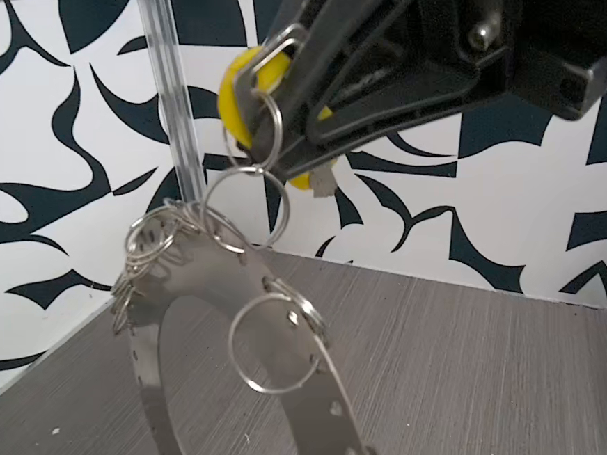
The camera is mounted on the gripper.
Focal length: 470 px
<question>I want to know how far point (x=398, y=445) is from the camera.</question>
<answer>449 mm</answer>
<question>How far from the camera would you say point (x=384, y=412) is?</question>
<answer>487 mm</answer>
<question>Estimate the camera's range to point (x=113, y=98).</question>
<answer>729 mm</answer>
